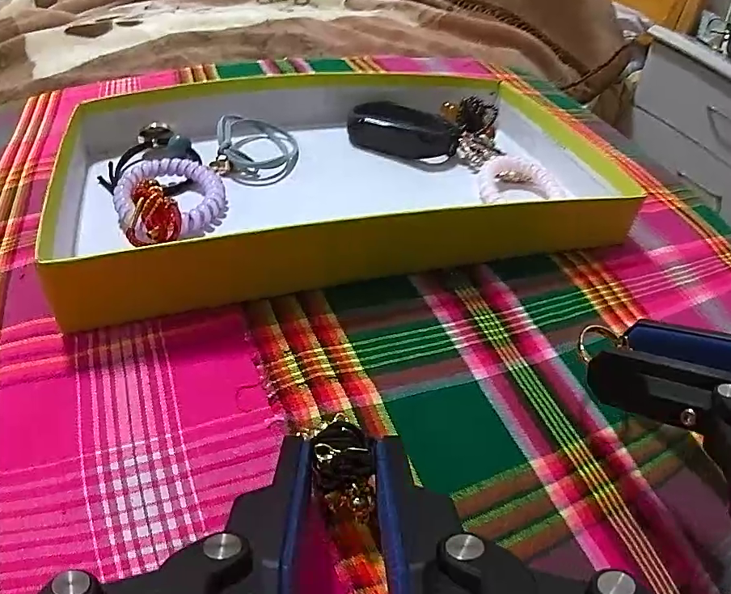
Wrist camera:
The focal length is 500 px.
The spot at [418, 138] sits 26.3 centimeters from the camera.
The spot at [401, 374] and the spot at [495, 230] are 7.8 centimeters apart.
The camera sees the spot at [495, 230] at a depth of 20.4 centimeters.
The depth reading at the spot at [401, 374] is 16.8 centimeters.
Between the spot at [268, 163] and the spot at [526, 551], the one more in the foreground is the spot at [526, 551].
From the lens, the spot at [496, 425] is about 15.8 centimeters away.
